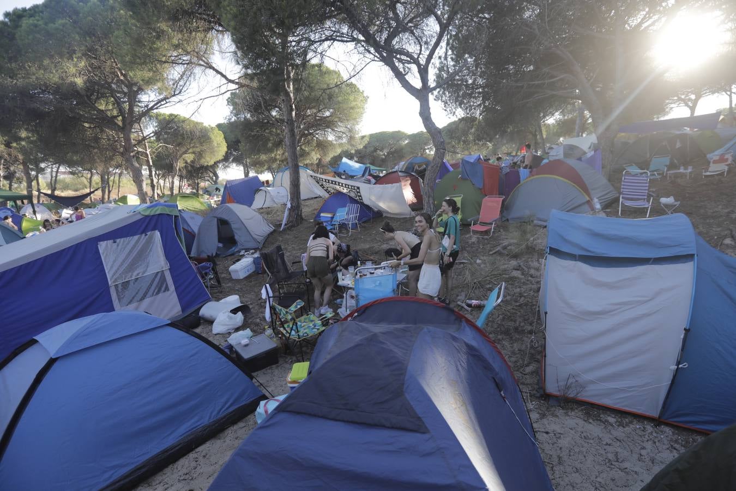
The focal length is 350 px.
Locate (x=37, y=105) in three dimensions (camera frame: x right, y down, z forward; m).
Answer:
(-11.74, -4.96, 12.30)

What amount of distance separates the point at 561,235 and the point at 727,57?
608 inches

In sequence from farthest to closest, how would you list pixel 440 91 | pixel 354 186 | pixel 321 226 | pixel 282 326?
pixel 440 91, pixel 354 186, pixel 321 226, pixel 282 326

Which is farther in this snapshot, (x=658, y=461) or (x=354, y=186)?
(x=354, y=186)

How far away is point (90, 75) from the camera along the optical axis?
41.5 feet

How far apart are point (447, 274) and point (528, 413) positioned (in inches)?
92.8

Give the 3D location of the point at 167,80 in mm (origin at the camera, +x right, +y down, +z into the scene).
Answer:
(-5940, -4876, 10250)

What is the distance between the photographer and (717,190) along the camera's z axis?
881 centimetres

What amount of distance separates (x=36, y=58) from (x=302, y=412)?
15.9m

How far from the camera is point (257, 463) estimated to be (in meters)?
1.77

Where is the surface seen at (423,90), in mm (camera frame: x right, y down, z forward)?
(1264, -3530, 7918)

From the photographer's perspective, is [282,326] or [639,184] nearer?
[282,326]

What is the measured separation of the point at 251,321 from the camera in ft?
18.8

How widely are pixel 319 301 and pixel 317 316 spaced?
1.05 ft

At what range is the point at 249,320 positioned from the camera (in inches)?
227

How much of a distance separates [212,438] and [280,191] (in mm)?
14584

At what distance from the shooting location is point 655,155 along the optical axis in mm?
12859

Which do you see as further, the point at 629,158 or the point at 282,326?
the point at 629,158

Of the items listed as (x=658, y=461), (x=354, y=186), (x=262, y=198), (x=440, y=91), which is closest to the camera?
(x=658, y=461)

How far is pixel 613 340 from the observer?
127 inches

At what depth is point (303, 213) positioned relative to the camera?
1368 cm

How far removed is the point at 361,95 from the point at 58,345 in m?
17.0

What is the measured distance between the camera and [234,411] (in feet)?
11.4
